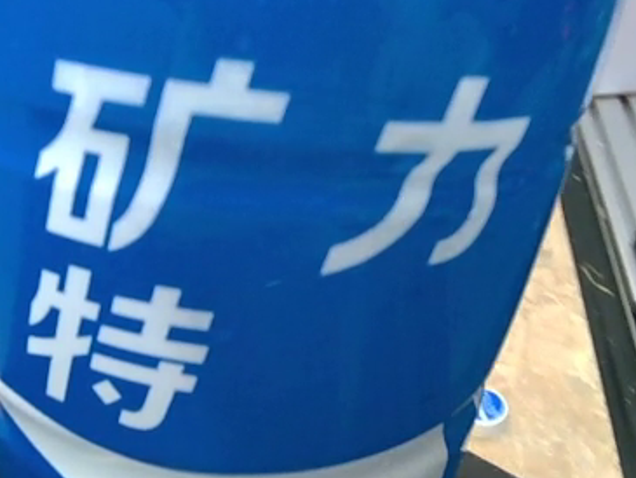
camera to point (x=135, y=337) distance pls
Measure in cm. 5.3 cm
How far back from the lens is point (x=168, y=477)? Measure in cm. 5.8 cm
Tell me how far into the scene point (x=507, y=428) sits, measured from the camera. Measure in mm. 450 mm
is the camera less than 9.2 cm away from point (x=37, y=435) Yes
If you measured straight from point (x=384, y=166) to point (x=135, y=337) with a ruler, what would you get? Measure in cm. 2.3 cm
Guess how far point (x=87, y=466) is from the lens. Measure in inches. 2.3 in
